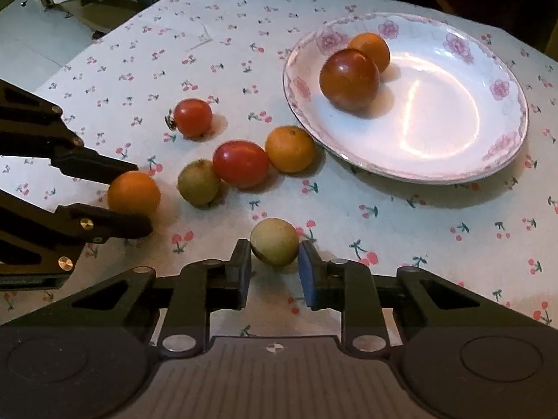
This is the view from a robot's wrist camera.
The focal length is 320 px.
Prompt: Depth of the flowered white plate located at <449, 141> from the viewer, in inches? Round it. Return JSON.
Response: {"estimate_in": 8}

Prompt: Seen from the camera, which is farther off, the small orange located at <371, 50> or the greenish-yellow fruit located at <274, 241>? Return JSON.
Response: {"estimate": "small orange"}

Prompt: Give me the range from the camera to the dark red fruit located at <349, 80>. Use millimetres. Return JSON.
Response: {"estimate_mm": 204}

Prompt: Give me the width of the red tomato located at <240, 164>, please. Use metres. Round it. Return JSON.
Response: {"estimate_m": 0.04}

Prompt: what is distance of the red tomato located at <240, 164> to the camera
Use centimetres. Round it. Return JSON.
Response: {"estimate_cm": 19}

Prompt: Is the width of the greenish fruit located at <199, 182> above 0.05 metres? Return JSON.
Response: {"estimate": false}

